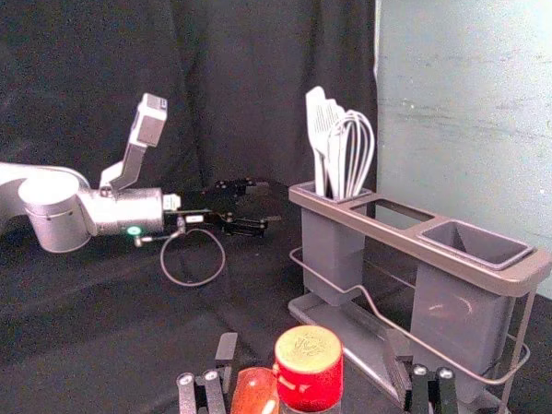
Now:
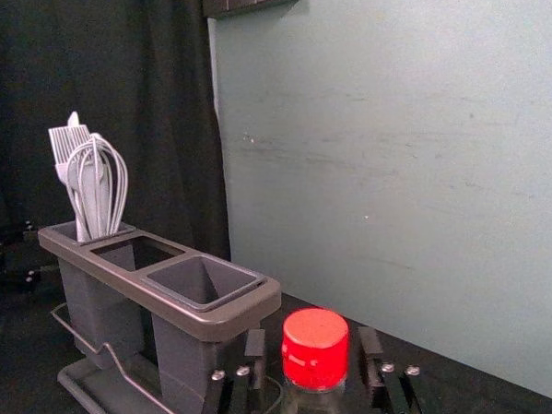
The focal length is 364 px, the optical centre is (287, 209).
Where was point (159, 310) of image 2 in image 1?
[444, 265]
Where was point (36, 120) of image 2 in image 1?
[223, 88]
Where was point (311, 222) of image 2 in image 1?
[472, 193]
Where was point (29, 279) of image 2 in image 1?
[262, 226]
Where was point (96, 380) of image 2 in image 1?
[317, 312]
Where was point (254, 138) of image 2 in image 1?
[415, 104]
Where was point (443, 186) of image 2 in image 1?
out of view
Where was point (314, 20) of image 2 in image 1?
out of view
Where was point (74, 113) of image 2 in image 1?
[318, 89]
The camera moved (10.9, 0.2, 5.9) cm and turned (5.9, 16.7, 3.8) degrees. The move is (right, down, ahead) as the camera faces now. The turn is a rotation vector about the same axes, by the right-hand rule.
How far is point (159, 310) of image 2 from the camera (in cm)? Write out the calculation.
In image 1: (444, 265)
Lens distortion: small
Without the rotation = (444, 265) rotated by (-5.9, -16.7, -3.8) degrees = (335, 292)
Parallax in x = 335 - 159 = 176 px
Pixels from centre = 335 - 287 = 48 px
Depth = (focal length * move right - pixels from centre * move ahead) / parallax = (364 * 10.9 - 48 * 5.9) / 176 = (3967.6 - 283.2) / 176 = 3684.4 / 176 = 20.9 cm
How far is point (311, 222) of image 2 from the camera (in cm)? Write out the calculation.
In image 1: (472, 193)
Lens distortion: small
Without the rotation = (472, 193) rotated by (-5.9, -16.7, -3.8) degrees = (353, 223)
Parallax in x = 353 - 311 = 42 px
Pixels from centre = 353 - 287 = 66 px
Depth = (focal length * move right - pixels from centre * move ahead) / parallax = (364 * 10.9 - 66 * 5.9) / 42 = (3967.6 - 389.4) / 42 = 3578.2 / 42 = 85.2 cm
